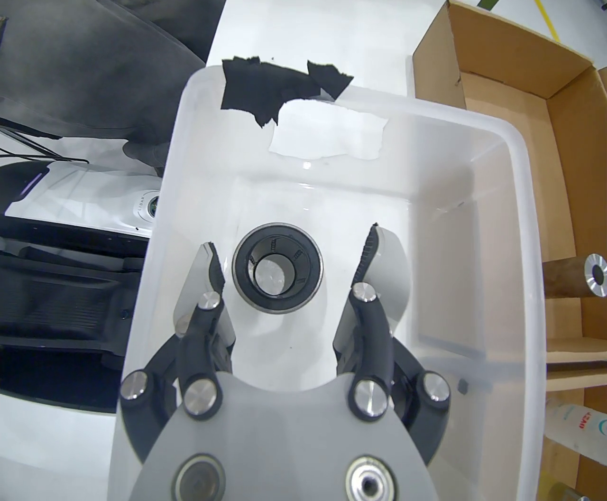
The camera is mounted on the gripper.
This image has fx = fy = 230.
How far from the camera would you say the spot at column 258, row 174 is? [meters] Leave out the unit.
0.205
The spot at column 283, row 98 is how far from the spot at column 258, row 174? [meters] Leave out the unit.
0.087
I need to know which is nearer the camera, the spot at column 257, row 46 or the spot at column 283, row 98.
spot at column 283, row 98
The spot at column 346, row 71: more than 0.51 meters from the lens or not?
no
The spot at column 441, row 272 vs the spot at column 155, row 320: is the first one nearer the camera?
no
depth of the spot at column 67, row 399
[meters] Leave out the unit.
0.354
Give the 3D distance separating the spot at column 257, row 46 and the spot at column 155, row 320. [meters] Leave out the unit.
0.290
